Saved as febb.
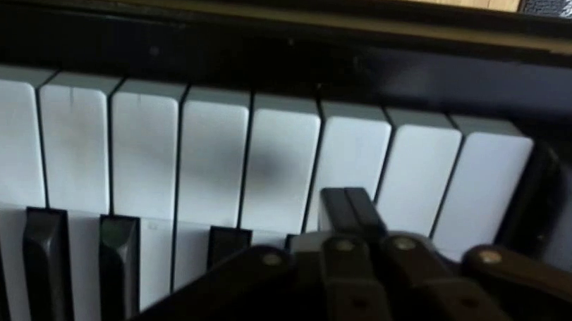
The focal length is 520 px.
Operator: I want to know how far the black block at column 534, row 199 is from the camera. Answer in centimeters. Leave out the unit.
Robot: 18.1
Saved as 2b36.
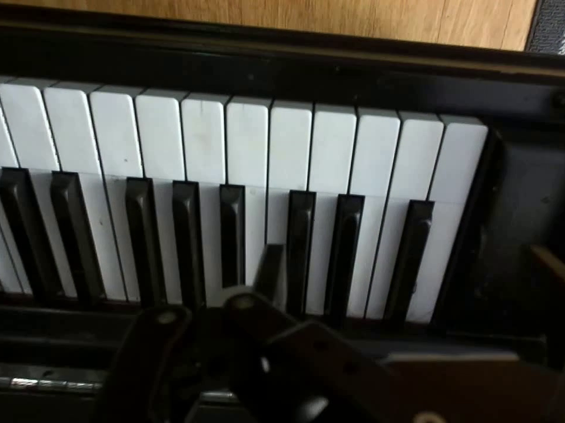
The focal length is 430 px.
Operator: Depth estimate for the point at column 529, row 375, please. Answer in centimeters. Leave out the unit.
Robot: 8.7
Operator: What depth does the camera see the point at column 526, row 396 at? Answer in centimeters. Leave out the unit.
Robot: 8.1
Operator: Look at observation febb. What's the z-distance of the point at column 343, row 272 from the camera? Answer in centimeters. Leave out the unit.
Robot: 11.6
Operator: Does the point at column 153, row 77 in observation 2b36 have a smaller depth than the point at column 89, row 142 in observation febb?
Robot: No.
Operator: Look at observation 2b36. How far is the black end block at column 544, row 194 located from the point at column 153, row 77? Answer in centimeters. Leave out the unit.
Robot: 22.2
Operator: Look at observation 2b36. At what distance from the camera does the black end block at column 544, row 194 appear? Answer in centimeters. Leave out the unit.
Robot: 22.6
